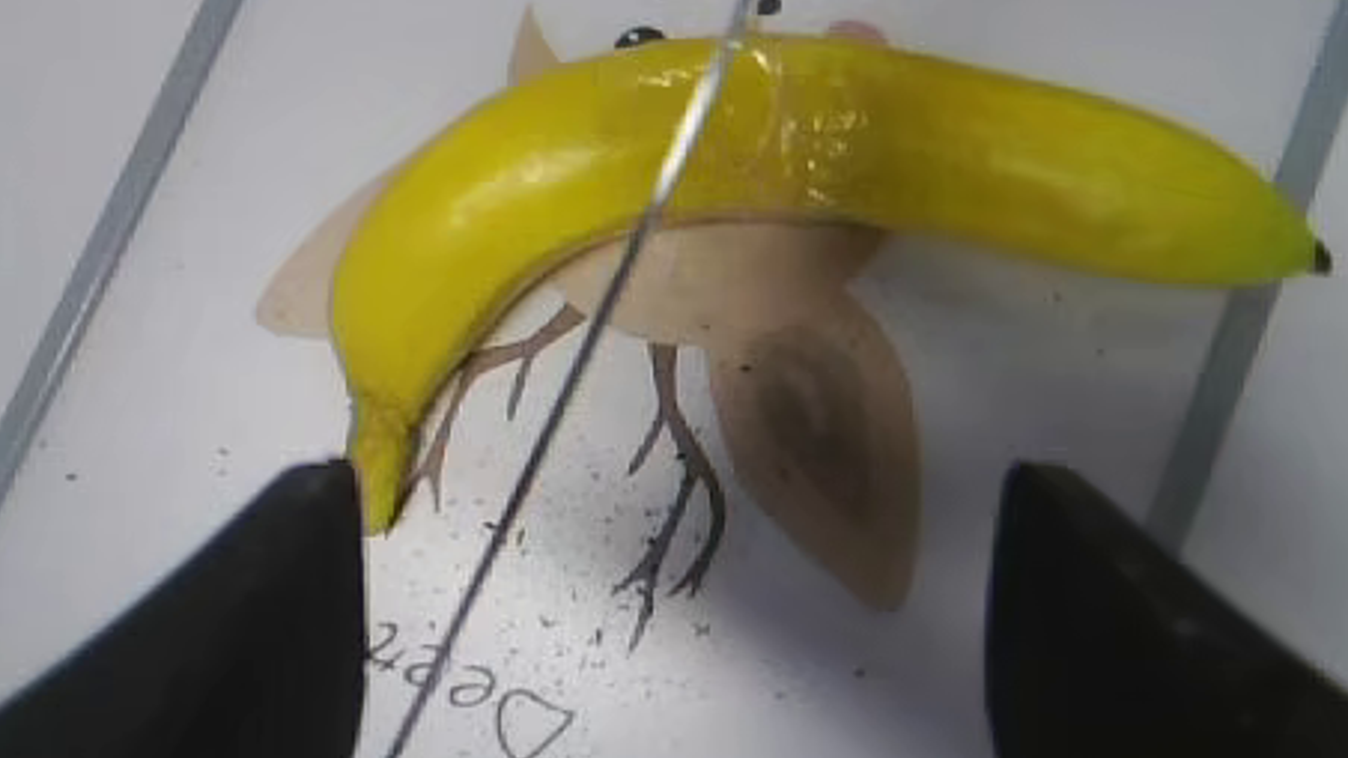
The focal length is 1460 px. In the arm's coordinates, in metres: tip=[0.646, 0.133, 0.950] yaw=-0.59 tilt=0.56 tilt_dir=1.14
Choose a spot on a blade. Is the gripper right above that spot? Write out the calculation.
Blade: pixel (708, 88)
Where the gripper would land: (746, 518)
Gap right in the image ≈ -0.005 m
Gap up in the image ≈ 0.077 m
Image right, in the arm's axes = (cos(yaw), sin(yaw)) = (cos(-0.59), sin(-0.59)) = (0.831, -0.556)
Image up, in the arm's axes = (-sin(yaw), cos(yaw)) = (0.556, 0.831)
Move = gap right × image right + gap up × image up = -0.005 × (0.831, -0.556) + 0.077 × (0.556, 0.831) = (0.039, 0.067) m
Goal = tip + move = (0.646, 0.133) + (0.039, 0.067) = (0.685, 0.200) m
Distance to move = √(0.039² + 0.067²) = 0.078 m
Lined up (within 0.02 m)? 0.078 ≥ 0.02, so no
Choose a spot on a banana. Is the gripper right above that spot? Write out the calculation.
Banana: pixel (827, 126)
Where the gripper would land: (746, 518)
Gap right in the image ≈ 0.017 m
Gap up in the image ≈ 0.070 m
Image right, in the arm's axes = (cos(yaw), sin(yaw)) = (cos(-0.59), sin(-0.59)) = (0.831, -0.556)
Image up, in the arm's axes = (-sin(yaw), cos(yaw)) = (0.556, 0.831)
Move = gap right × image right + gap up × image up = 0.017 × (0.831, -0.556) + 0.070 × (0.556, 0.831) = (0.053, 0.049) m
Goal = tip + move = (0.646, 0.133) + (0.053, 0.049) = (0.699, 0.182) m
Distance to move = √(0.053² + 0.049²) = 0.072 m
Lined up (within 0.02 m)? 0.072 ≥ 0.02, so no
